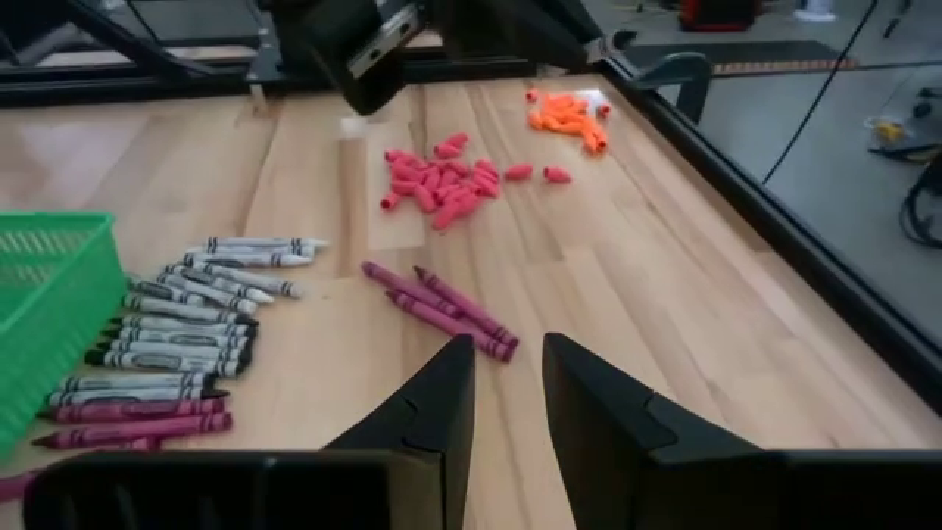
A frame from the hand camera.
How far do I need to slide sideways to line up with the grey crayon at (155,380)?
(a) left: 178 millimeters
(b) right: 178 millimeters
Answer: a
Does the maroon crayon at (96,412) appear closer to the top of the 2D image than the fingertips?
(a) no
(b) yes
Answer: a
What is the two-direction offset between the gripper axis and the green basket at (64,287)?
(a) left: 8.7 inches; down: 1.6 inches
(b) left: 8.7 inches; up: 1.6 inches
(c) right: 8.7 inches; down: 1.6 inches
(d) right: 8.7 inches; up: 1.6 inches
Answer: a
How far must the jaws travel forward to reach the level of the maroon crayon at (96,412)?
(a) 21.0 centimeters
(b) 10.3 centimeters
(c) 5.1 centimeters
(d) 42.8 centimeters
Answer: b
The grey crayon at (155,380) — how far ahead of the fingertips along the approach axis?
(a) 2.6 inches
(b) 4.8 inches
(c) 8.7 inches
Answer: b
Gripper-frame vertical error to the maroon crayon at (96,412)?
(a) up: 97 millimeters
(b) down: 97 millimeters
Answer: b
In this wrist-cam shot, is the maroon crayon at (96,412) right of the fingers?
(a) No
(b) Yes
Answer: a
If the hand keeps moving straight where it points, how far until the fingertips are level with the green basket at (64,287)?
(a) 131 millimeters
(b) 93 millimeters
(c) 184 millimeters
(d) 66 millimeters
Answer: a
